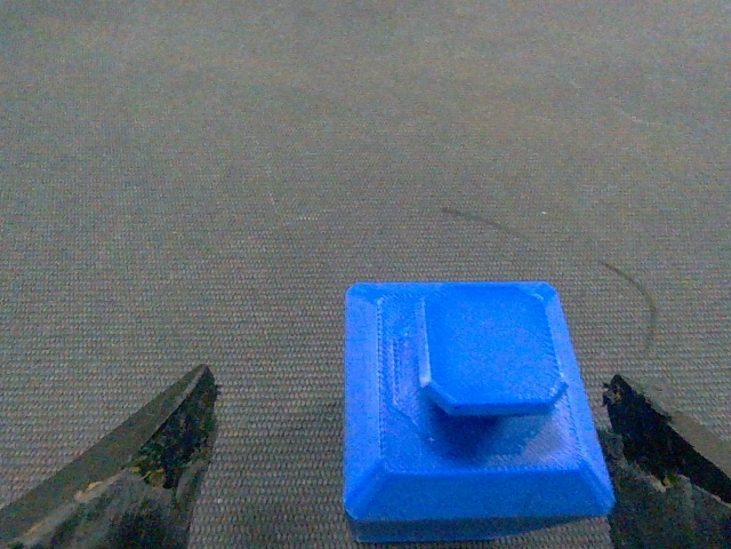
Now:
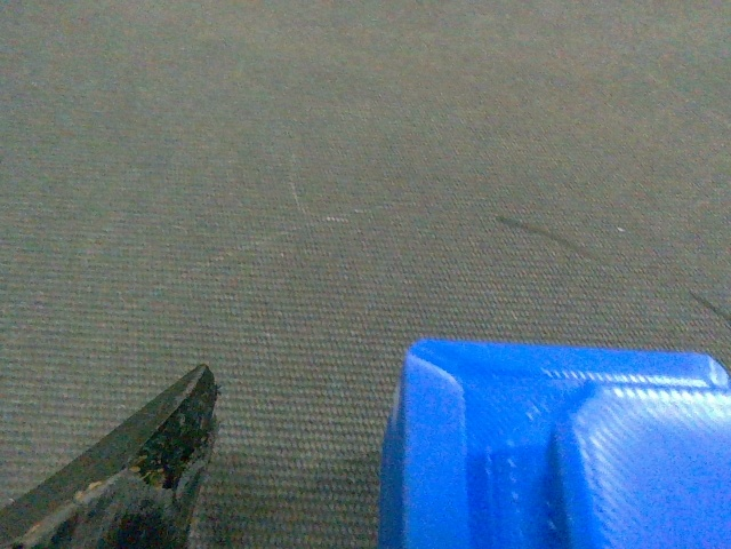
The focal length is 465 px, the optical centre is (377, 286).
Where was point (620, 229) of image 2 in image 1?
[544, 212]
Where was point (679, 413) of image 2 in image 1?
moved
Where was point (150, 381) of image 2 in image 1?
[163, 355]
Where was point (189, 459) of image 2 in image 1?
on the gripper
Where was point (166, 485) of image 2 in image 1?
on the gripper
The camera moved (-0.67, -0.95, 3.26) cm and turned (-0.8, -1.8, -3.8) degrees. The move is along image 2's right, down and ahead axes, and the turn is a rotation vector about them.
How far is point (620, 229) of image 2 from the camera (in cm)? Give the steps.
In image 1: (544, 212)
Lens distortion: small
Corrected for the turn = (544, 212) rotated by (0.8, 1.8, 3.8) degrees = (566, 216)
Disparity in x = 566 - 620 = -54 px
Pixels from centre = 566 - 377 = 189 px
Depth = (focal length · move right - pixels from centre · move ahead) / disparity = (465 · (-0.67) - 189 · 3.26) / (-54) = (-311.55 - 616.14) / (-54) = -927.69 / (-54) = 17.2 cm
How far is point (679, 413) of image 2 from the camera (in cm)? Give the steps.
In image 1: it moved, so can't triangulate
Depth ≈ 5.6 cm
